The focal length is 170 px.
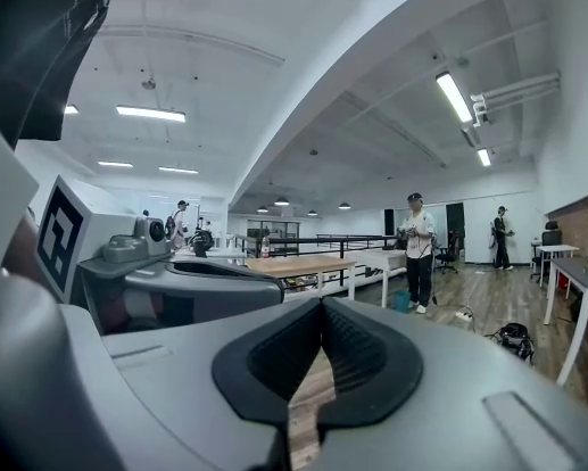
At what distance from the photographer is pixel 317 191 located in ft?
19.30

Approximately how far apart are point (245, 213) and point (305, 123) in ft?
15.62

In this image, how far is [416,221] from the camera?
1975 mm

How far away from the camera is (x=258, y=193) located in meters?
5.83

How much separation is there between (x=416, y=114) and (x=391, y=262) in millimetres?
2891

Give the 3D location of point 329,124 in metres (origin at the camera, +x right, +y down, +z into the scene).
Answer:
(0.695, -2.338, 3.121)

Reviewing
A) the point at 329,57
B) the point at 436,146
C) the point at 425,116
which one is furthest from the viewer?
the point at 436,146

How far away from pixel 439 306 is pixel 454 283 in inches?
54.49

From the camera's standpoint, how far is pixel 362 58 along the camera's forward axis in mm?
654

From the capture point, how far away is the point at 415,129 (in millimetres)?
2749

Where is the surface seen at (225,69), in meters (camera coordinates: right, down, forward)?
(-1.182, -2.512, 1.932)

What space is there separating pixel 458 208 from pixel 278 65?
622.7 cm

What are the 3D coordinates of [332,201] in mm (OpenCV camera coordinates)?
(1333, -1160, 5761)

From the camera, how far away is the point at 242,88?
7.667ft

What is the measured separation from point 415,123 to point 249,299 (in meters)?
4.22

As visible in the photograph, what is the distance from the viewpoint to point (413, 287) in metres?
2.13

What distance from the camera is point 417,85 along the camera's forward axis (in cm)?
164.6

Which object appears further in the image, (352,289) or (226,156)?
(226,156)

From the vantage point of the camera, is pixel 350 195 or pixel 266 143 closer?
pixel 266 143

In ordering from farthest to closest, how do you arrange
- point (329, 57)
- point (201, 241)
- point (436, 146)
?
point (436, 146)
point (201, 241)
point (329, 57)

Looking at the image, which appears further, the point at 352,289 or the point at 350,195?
the point at 350,195

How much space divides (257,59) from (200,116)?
6.747ft

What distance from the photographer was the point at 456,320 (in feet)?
4.78
